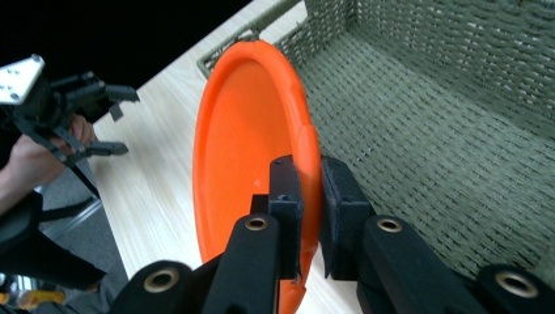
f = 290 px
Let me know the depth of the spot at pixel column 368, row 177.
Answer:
The camera is 0.335m from the spot at pixel column 368, row 177.
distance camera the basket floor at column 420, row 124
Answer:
It's roughly 0.345m from the lens.
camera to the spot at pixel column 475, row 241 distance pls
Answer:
0.273m.
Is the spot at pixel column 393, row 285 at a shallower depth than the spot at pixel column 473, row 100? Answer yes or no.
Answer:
yes
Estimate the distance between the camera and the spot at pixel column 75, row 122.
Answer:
The spot at pixel column 75, row 122 sits about 0.397m away.
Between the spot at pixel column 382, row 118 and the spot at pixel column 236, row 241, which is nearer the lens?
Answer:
The spot at pixel column 236, row 241 is closest.
